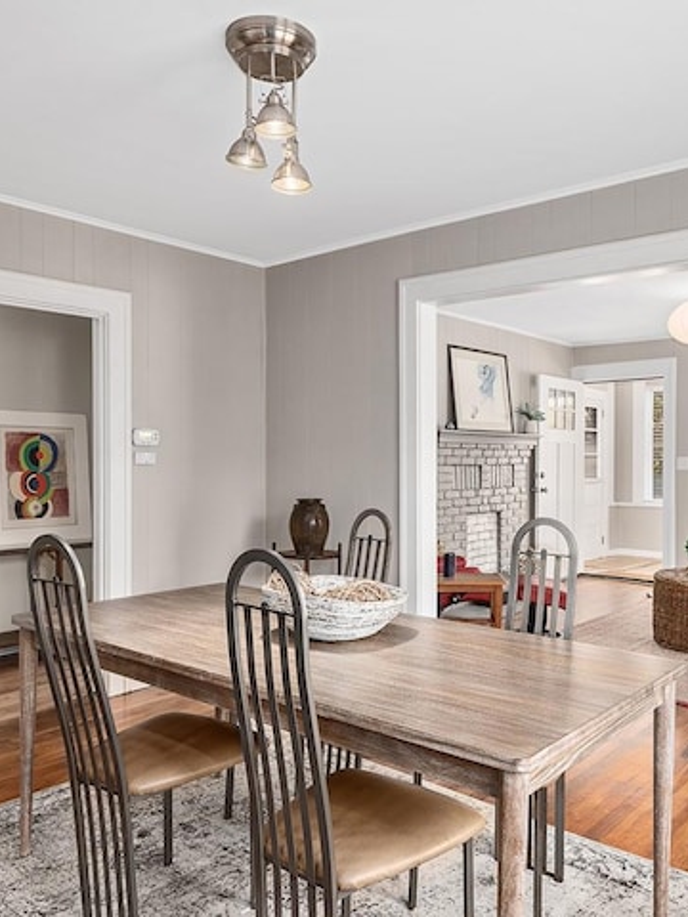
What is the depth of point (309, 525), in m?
4.355
